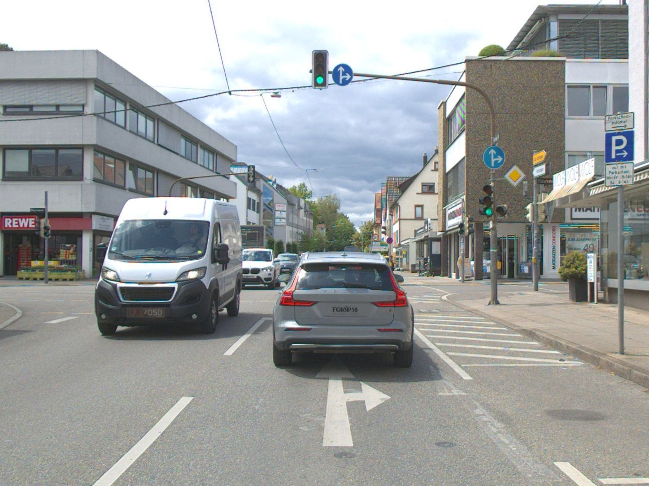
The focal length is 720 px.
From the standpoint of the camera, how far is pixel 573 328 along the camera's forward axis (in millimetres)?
12991

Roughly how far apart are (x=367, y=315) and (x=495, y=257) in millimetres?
31991

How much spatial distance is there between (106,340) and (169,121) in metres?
42.9

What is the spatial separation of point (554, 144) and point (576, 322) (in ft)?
79.6

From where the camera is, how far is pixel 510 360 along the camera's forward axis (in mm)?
10198

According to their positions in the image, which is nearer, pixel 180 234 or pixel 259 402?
pixel 259 402

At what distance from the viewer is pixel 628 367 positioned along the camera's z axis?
9.32 metres

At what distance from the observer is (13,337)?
43.2 feet

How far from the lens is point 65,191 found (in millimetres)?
41399

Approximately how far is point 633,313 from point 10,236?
38.5 meters

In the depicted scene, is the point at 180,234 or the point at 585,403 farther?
the point at 180,234

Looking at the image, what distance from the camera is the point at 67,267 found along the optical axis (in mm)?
41197

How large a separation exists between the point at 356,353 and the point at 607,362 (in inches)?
137

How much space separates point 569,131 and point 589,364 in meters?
29.3

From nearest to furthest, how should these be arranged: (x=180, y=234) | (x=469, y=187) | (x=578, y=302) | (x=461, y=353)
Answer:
(x=461, y=353) → (x=180, y=234) → (x=578, y=302) → (x=469, y=187)

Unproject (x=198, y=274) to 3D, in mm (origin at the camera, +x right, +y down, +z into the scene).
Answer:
(-2325, 555, 13425)

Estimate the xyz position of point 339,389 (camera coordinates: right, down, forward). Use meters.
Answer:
(0.17, 1.56, 8.07)

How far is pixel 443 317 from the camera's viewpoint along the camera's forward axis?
16743 millimetres

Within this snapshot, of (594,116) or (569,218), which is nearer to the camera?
(569,218)

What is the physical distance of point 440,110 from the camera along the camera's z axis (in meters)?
47.6

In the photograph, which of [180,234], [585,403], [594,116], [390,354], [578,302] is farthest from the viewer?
[594,116]

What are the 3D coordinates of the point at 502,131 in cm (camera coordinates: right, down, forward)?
(908, -547, 3676)

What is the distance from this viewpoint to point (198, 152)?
6283 centimetres
